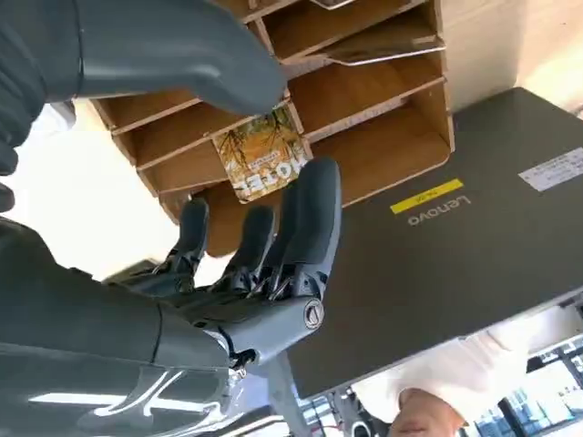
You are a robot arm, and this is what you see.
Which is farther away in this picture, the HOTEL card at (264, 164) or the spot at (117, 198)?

It's the spot at (117, 198).

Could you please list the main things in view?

Robot hand, wooden compartments, printed card, Lenovo device, person

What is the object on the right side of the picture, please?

It is a dark grey Lenovo device with a yellow label and a white label on it.

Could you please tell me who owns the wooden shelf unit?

I can't tell from the photo.

